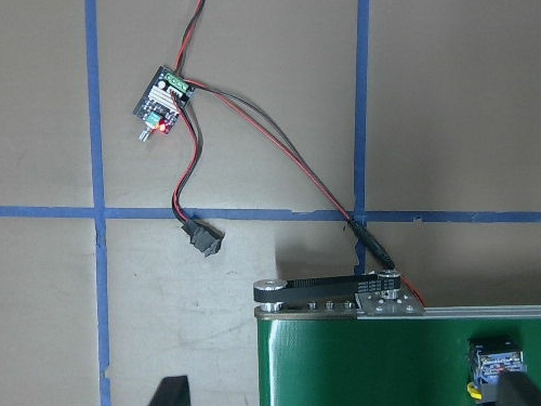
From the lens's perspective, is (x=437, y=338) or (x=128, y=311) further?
(x=128, y=311)

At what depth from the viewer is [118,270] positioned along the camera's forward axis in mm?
478

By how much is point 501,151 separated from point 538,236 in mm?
86

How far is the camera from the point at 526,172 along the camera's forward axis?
441mm

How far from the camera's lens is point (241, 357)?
47.8 cm

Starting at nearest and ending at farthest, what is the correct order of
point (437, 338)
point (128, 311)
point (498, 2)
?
point (437, 338) < point (498, 2) < point (128, 311)

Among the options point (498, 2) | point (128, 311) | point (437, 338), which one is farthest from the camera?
point (128, 311)

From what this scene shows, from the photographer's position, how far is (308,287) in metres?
0.403

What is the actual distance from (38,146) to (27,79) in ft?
0.198

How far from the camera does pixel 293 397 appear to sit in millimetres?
400

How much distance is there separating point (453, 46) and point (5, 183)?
0.424 metres

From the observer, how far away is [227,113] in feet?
1.493

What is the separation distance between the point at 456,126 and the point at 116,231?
325mm

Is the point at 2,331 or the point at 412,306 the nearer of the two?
the point at 412,306

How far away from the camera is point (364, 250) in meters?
0.458

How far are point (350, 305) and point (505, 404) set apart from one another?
0.269 m

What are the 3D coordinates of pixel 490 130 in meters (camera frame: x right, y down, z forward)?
(0.197, -0.065, 0.440)

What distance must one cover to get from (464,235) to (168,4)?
33.7 cm

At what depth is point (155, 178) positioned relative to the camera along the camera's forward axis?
0.466m

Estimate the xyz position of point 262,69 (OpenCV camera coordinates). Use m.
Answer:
(-0.007, -0.119, 0.449)

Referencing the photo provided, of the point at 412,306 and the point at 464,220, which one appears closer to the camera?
the point at 412,306

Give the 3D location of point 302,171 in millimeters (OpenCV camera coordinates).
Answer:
(29, -29, 456)

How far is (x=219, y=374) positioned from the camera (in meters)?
0.482
